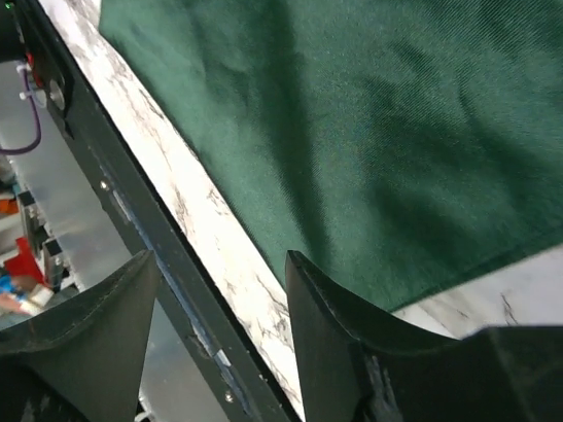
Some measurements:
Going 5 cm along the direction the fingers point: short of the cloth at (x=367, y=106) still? no
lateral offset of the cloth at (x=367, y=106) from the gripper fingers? My estimate is 5.3 cm to the right.
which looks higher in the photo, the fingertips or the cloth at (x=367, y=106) In the photo, the cloth at (x=367, y=106) appears higher than the fingertips.
